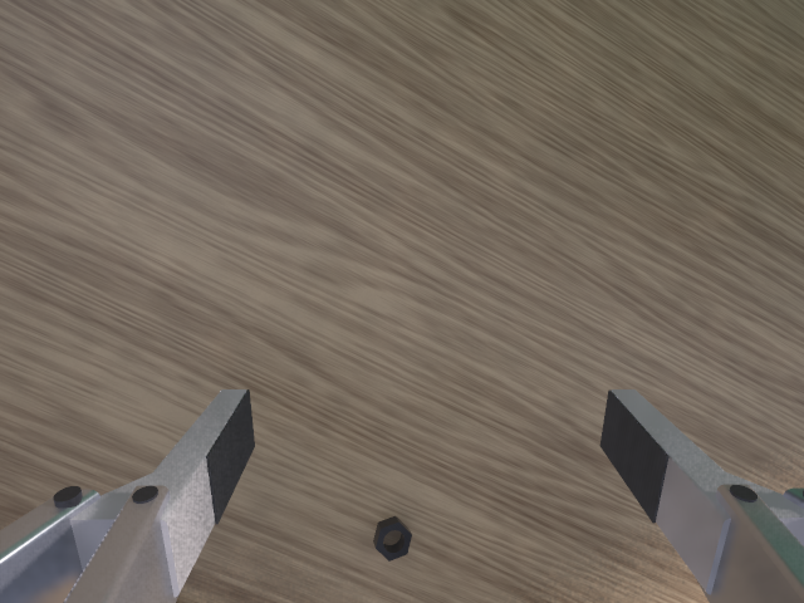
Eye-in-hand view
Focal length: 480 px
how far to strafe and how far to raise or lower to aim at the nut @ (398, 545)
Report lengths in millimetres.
left: 9 millimetres, down: 70 millimetres
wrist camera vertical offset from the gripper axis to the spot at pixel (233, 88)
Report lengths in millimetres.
up: 100 millimetres
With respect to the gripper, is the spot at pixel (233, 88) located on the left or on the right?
left
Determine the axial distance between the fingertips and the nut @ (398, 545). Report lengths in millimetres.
roughly 23 millimetres
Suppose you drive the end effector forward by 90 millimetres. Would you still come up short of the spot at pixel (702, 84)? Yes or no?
yes
